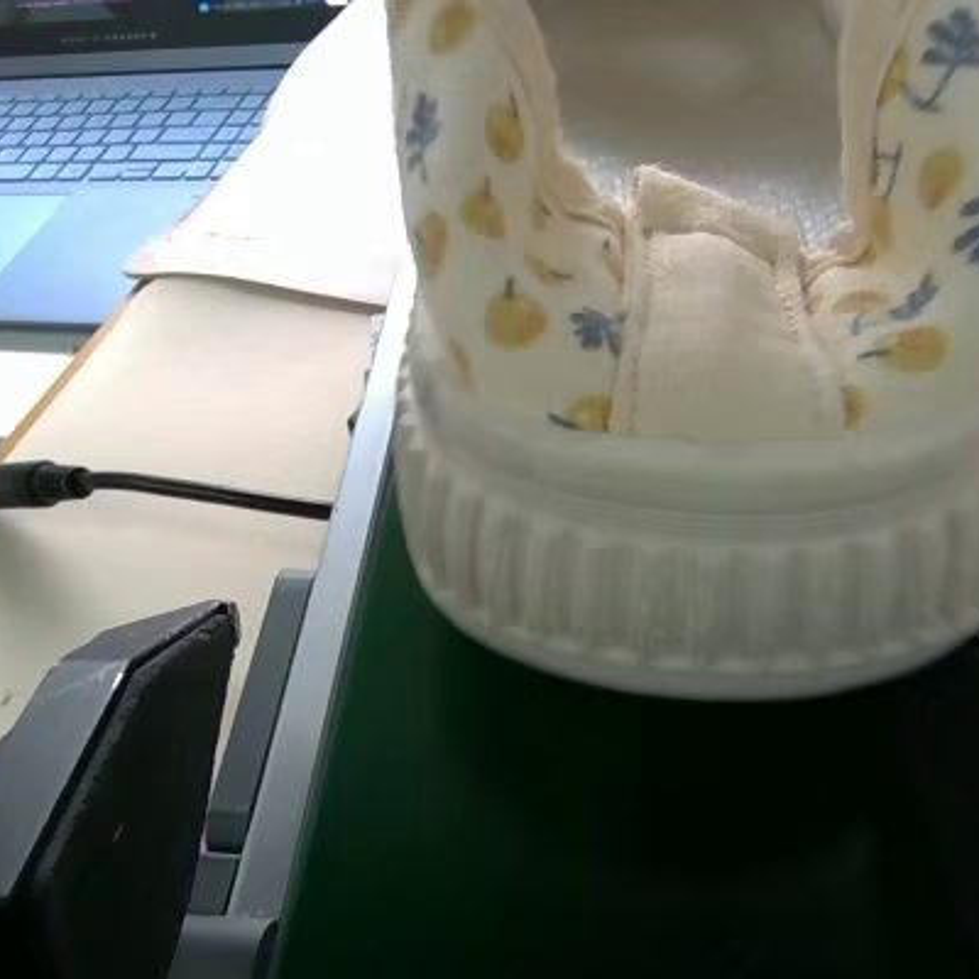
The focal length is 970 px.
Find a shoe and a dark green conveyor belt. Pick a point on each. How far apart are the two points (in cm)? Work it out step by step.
Shoe: at (715, 454), depth ≈ 7.4 cm
Dark green conveyor belt: at (564, 887), depth ≈ 8.9 cm
Offset in the image plane ≈ 3.9 cm
Depth offset = 8.9 - 7.4 = 1.5 cm
Total distance = sqrt(offset in the image plane^2 + depth offset^2) = sqrt(3.9^2 + 1.5^2) = 4.2 cm
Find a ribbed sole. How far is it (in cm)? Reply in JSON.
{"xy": [764, 593], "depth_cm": 7.7}
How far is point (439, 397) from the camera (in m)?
0.083
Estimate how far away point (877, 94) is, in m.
0.077
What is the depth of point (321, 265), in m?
0.273
